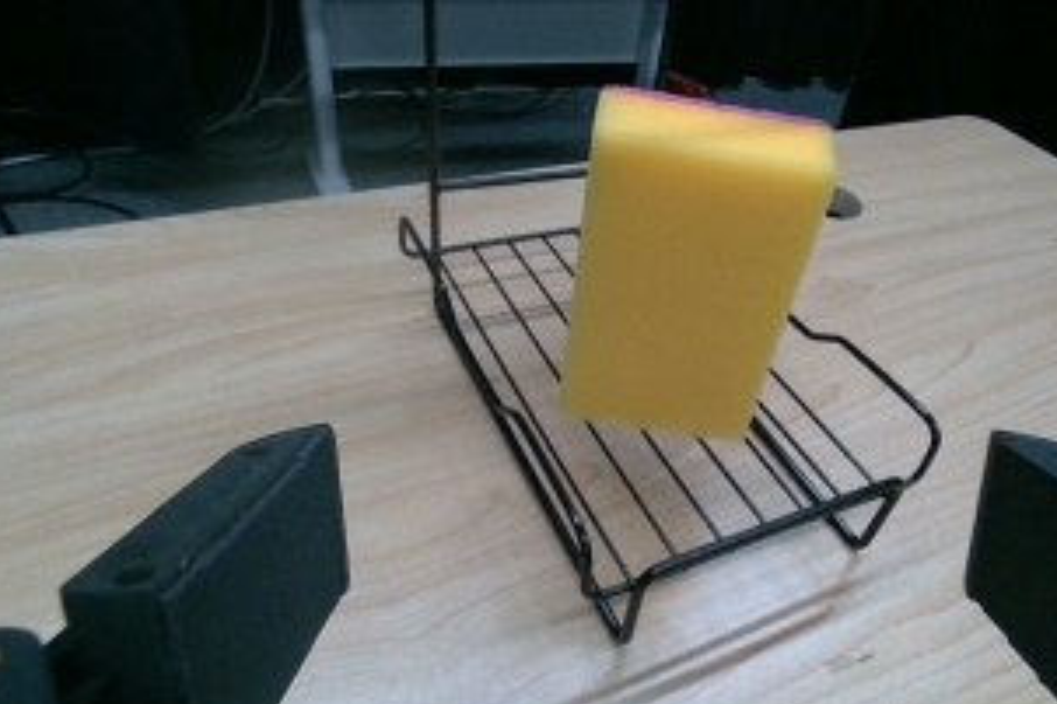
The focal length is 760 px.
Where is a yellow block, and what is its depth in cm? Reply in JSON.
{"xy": [712, 183], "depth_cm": 21.1}
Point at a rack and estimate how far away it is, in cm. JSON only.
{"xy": [659, 499], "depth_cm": 30.4}
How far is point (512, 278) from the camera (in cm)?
39.7
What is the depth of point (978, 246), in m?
0.481
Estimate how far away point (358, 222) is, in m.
0.414
